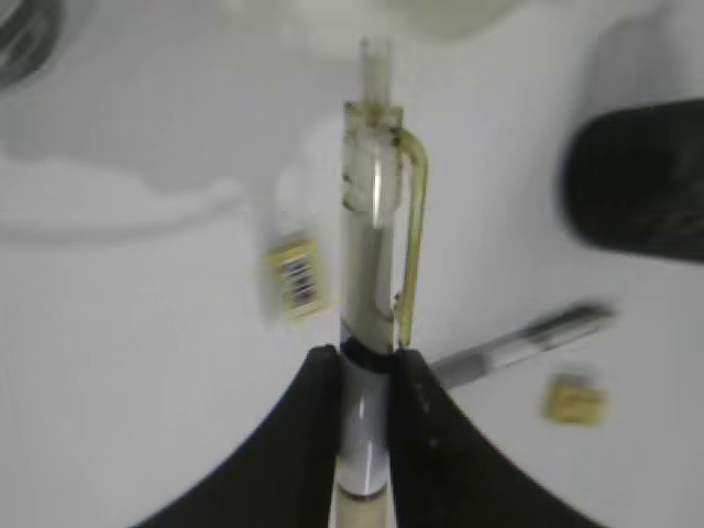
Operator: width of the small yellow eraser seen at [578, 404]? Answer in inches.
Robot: Probably around 0.9 inches.
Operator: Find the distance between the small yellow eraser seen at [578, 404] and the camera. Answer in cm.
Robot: 30.9 centimetres or so.
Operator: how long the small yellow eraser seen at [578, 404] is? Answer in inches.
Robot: It comes to about 1.3 inches.
